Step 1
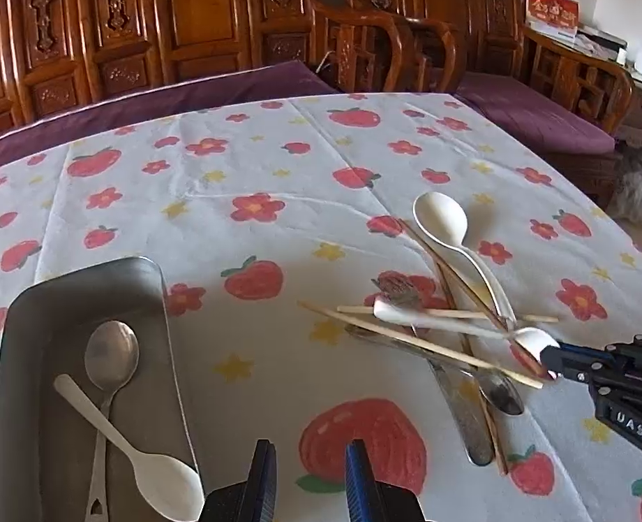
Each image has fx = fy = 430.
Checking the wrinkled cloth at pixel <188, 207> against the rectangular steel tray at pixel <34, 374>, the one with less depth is the rectangular steel tray.
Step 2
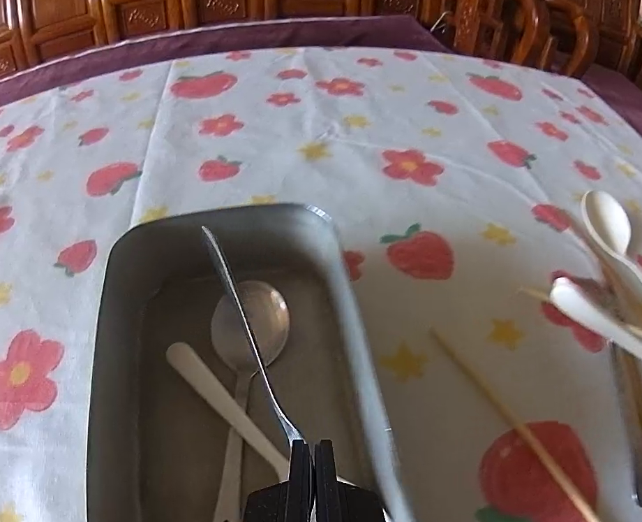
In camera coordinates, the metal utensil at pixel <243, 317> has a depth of 22.5 centimetres.
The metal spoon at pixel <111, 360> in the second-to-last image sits 26.3 centimetres from the camera.
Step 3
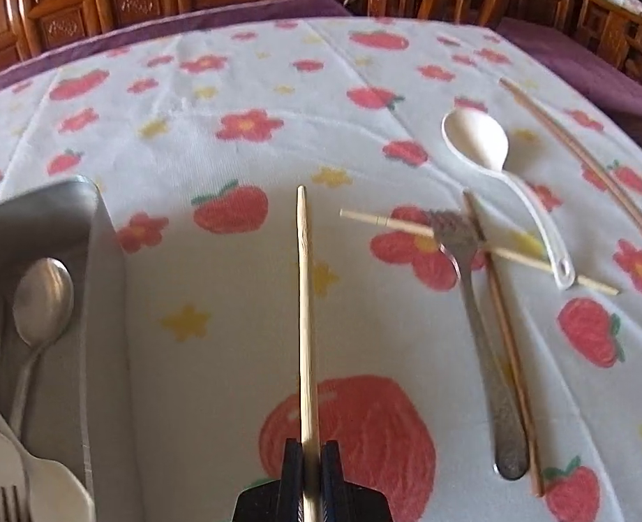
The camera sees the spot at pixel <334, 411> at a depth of 18.5 centimetres.
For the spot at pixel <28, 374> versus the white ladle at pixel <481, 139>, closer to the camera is the spot at pixel <28, 374>.
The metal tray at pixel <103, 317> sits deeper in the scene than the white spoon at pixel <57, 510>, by 4.2 centimetres.
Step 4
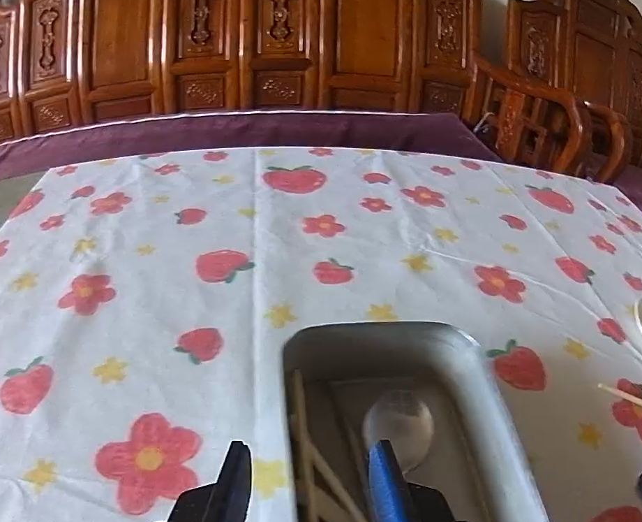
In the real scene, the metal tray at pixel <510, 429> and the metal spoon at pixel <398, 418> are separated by 6.8 centimetres, point to point.
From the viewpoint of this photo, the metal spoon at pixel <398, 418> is 23.8 centimetres away.
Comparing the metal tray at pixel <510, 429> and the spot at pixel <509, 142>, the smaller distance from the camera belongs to the metal tray at pixel <510, 429>.
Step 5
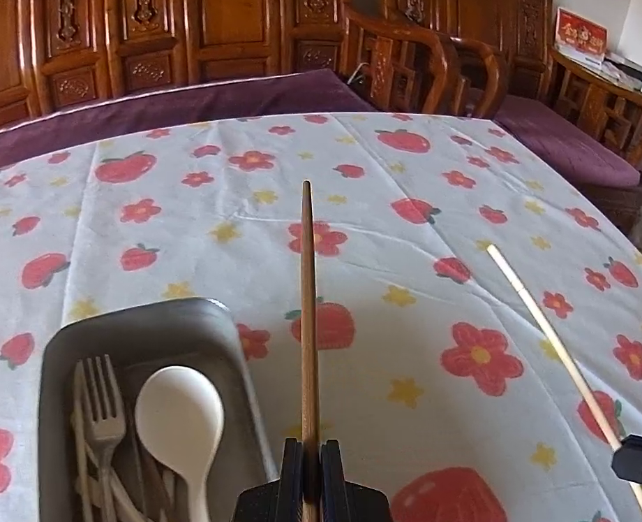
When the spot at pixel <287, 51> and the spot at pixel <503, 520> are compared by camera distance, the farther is the spot at pixel <287, 51>.
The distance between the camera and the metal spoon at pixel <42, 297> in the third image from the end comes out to 19.8 centimetres.
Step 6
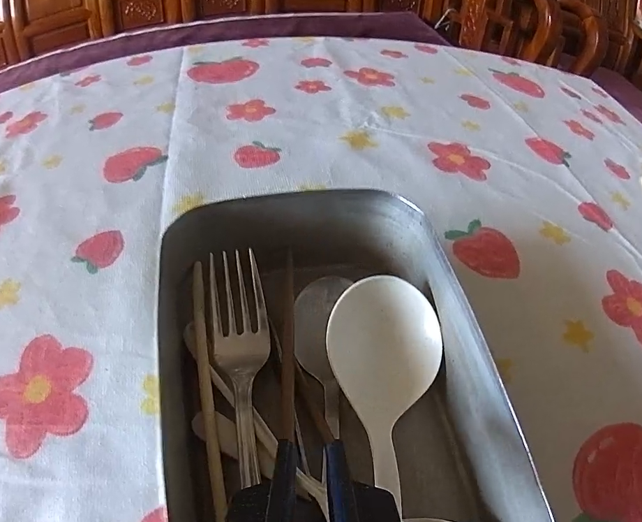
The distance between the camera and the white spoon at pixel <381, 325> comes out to 18.5 centimetres.
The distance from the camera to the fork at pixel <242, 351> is 18.6 centimetres.
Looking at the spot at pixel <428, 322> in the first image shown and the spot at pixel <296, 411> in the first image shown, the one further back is the spot at pixel <428, 322> in the first image shown.
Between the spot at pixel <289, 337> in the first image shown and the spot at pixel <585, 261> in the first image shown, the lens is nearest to the spot at pixel <289, 337> in the first image shown.
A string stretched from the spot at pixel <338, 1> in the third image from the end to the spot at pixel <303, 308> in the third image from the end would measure 108.8 centimetres.
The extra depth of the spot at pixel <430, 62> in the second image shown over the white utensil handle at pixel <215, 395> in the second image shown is 35.9 centimetres.
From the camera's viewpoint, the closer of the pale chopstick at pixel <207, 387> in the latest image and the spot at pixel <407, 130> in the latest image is the pale chopstick at pixel <207, 387> in the latest image.
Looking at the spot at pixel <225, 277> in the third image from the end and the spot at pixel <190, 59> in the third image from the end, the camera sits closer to the spot at pixel <225, 277> in the third image from the end.
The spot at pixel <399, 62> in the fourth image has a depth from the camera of 116.0 centimetres.
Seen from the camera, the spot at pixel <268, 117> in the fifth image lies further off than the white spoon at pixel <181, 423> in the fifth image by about 40.6 centimetres.
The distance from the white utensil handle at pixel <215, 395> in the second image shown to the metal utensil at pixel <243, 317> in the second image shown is 4.4 centimetres.
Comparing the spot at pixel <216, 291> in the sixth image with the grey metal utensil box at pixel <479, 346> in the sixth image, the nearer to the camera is the grey metal utensil box at pixel <479, 346> in the sixth image.
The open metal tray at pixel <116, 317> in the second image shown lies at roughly 20.2 centimetres from the camera.
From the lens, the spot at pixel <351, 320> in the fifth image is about 32.7 centimetres away.
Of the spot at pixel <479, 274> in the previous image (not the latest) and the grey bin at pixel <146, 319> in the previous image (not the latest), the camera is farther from the spot at pixel <479, 274> in the previous image (not the latest).
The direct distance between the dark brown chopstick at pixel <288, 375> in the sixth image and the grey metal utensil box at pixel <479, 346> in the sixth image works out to 8.5 centimetres.
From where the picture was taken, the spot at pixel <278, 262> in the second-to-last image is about 37.1 centimetres away.
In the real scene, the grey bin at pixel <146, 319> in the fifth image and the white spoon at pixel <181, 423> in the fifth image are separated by 7.0 centimetres, point to point.
